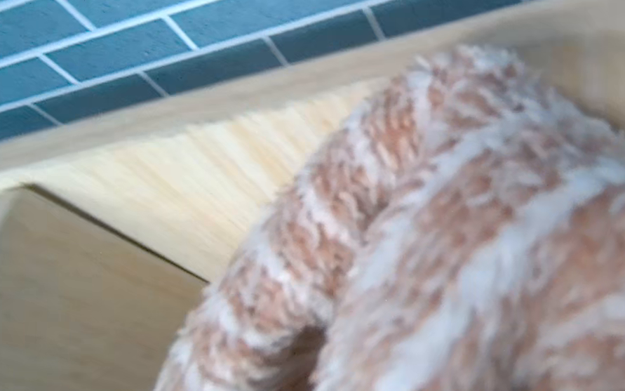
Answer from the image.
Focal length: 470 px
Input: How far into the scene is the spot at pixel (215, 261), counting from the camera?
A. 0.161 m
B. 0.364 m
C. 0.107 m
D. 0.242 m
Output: A
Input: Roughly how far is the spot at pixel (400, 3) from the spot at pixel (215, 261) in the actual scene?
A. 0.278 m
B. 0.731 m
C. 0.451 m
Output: A
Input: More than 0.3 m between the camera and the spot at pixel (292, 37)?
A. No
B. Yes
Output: B
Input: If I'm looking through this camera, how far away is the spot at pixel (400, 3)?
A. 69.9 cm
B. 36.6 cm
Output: B
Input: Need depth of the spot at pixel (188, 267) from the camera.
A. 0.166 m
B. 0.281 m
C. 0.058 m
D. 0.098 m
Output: A
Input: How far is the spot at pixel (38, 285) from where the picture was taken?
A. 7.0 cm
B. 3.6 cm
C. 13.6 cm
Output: C
